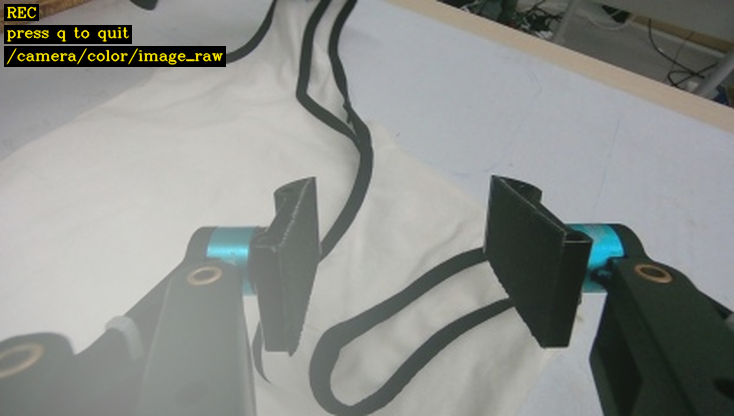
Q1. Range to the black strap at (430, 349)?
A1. 7.4in

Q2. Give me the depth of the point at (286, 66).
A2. 13.1in

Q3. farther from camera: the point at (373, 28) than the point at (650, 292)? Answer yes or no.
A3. yes

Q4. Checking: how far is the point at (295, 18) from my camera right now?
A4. 14.5in

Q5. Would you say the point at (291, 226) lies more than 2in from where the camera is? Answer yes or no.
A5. yes

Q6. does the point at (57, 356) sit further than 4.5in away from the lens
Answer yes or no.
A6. no

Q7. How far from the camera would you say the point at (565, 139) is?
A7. 11.9in

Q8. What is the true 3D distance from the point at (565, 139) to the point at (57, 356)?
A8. 13.0in

